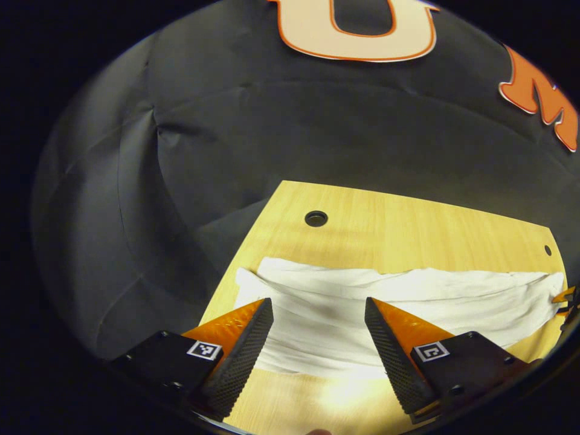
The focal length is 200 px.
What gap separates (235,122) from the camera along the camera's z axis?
0.32 meters

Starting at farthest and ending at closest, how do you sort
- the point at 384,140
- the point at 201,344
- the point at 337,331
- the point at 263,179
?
the point at 263,179 → the point at 384,140 → the point at 337,331 → the point at 201,344

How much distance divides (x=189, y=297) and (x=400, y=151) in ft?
2.47

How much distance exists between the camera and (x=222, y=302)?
267 millimetres

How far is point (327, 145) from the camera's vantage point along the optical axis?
0.34m

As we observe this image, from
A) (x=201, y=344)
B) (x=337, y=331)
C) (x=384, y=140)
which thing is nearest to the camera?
(x=201, y=344)

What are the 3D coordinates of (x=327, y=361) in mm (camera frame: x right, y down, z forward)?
(38, 204, 174)

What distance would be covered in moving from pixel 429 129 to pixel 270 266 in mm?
381

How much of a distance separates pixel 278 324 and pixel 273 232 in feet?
0.64

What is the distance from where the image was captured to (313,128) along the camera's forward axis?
313 millimetres

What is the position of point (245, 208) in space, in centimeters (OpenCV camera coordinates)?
(-11.4, -2.5, 48.5)

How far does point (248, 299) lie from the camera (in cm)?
26.3

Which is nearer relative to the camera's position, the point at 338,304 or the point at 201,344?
the point at 201,344

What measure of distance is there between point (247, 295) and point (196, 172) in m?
0.30

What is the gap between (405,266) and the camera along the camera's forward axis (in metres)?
0.28

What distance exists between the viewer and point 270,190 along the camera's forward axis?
47.9 centimetres

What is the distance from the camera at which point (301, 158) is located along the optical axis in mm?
384

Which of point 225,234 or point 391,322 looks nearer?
point 391,322

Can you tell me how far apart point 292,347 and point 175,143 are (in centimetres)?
44.5

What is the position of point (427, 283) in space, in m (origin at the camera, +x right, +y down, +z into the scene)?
(0.217, 0.122, 0.236)

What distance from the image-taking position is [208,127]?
31.5cm

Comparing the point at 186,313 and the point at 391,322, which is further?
the point at 186,313

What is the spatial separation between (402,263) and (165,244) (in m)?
0.55
